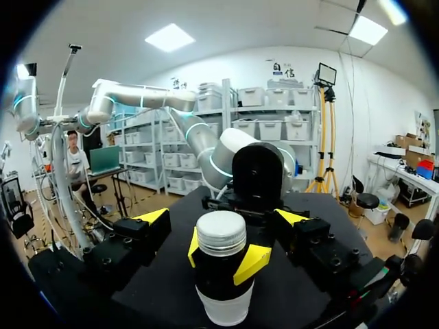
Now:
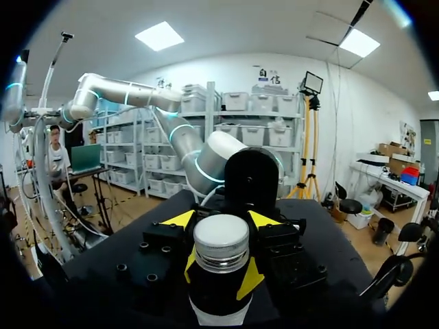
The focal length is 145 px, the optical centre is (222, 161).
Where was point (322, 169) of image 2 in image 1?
[340, 163]
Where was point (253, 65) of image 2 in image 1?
[266, 59]
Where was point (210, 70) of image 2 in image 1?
[224, 67]
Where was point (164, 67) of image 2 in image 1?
[178, 67]
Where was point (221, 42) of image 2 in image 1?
[231, 38]
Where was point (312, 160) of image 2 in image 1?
[330, 154]
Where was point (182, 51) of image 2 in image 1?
[194, 50]
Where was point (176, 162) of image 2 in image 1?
[195, 160]
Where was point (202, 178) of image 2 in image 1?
[216, 174]
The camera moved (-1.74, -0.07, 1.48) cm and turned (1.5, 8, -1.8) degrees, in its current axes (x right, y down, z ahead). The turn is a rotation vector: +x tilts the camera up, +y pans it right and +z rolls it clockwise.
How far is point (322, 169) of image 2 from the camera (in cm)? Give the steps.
Same point in image 1: (340, 163)
Lens distortion: too large to triangulate
Estimated depth ~ 194.5 cm
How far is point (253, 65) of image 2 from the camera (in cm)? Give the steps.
Same point in image 1: (266, 59)
Lens distortion: too large to triangulate
Estimated depth ~ 196.0 cm
